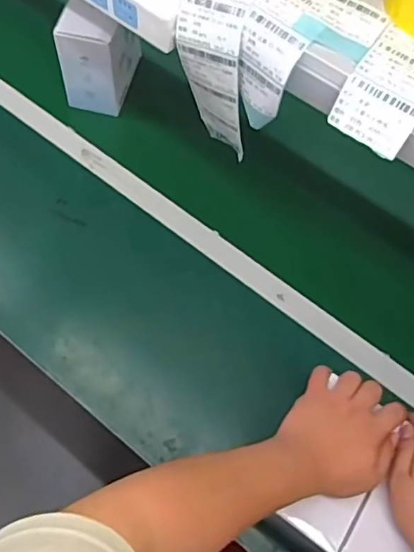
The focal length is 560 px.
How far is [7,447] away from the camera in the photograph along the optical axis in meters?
1.545

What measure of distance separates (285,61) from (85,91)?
55.3 cm

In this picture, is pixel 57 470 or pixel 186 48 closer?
pixel 186 48

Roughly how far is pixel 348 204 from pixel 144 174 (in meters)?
0.365

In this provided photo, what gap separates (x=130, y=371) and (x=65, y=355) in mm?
100

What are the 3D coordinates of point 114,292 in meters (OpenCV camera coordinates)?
(-0.145, 0.021, 0.876)

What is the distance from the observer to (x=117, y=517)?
1.314ft

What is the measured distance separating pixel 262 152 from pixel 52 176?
36.8 cm

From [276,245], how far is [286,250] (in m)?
0.020

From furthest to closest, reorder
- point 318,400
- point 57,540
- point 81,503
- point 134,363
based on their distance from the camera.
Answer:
1. point 134,363
2. point 318,400
3. point 81,503
4. point 57,540

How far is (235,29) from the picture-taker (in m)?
0.520

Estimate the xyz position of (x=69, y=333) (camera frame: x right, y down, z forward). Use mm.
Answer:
(-212, 84, 858)

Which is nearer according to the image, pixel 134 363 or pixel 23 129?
pixel 134 363

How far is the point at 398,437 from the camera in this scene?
644 mm

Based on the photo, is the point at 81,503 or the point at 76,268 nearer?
the point at 81,503

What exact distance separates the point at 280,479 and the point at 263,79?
378 millimetres

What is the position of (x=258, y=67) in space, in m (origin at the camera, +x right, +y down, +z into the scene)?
(0.050, -0.206, 0.532)

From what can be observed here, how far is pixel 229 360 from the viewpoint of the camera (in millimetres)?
867

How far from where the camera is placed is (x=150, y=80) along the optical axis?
1035mm

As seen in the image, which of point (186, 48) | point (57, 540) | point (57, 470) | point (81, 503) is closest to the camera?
point (57, 540)

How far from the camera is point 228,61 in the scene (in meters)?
0.549

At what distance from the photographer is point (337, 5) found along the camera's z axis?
1.717 ft

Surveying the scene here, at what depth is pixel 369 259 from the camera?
3.232 feet
